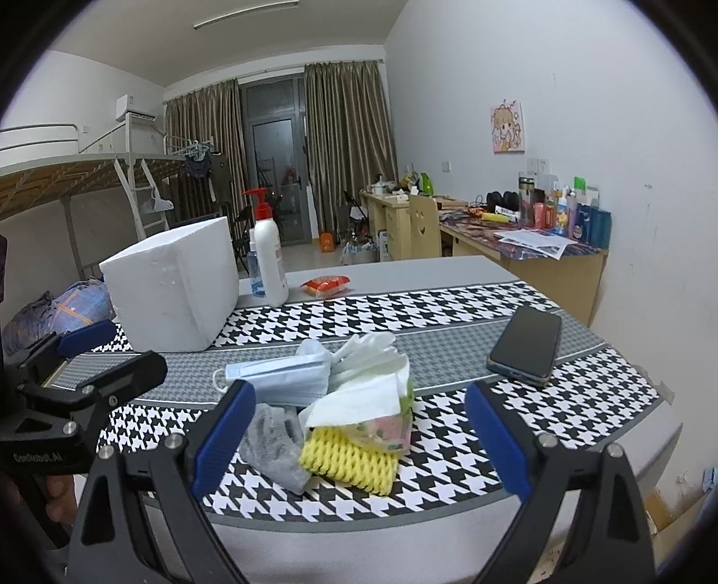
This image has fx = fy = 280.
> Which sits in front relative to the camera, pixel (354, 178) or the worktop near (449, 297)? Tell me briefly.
The worktop near (449, 297).
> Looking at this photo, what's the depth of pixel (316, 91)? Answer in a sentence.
The camera is 2.93 metres from pixel (316, 91).
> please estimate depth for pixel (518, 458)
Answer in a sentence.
The camera is 0.06 metres from pixel (518, 458).
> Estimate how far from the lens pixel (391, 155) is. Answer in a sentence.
I'd estimate 3.41 metres.
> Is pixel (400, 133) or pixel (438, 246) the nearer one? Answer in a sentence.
That's pixel (438, 246).
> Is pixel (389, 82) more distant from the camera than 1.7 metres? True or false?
true
